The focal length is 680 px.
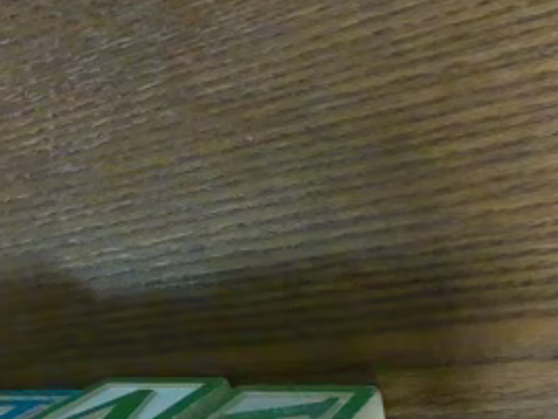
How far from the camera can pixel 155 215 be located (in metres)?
0.131

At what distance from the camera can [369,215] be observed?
0.111 meters

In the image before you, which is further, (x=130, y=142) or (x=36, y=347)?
(x=36, y=347)

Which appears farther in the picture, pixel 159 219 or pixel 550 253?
pixel 159 219

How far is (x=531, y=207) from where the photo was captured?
0.097 metres

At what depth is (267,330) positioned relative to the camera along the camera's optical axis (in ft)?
0.405

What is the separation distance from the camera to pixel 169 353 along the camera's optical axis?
13.5 cm

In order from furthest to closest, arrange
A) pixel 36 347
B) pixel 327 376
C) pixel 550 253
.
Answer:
pixel 36 347
pixel 327 376
pixel 550 253

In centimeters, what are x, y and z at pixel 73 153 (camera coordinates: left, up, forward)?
(3.7, 1.0, 13.7)

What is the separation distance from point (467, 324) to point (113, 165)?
2.78 inches

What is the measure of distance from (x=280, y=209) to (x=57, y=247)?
0.164ft

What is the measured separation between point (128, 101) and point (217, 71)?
19 millimetres

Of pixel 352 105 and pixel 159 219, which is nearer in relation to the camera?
pixel 352 105

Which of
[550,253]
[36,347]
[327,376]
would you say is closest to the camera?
[550,253]

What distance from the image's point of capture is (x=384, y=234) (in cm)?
11.0

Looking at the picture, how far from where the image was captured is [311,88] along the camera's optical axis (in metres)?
0.112

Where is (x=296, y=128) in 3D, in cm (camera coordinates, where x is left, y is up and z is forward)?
(-0.3, 1.3, 11.4)

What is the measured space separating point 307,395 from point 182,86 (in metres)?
0.057

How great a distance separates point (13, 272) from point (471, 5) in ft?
0.344

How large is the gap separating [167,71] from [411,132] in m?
0.045

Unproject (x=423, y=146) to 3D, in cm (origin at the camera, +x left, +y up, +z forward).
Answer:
(-2.3, 1.0, 10.5)

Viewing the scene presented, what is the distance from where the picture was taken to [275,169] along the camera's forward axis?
0.386 ft

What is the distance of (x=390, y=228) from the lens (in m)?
0.109
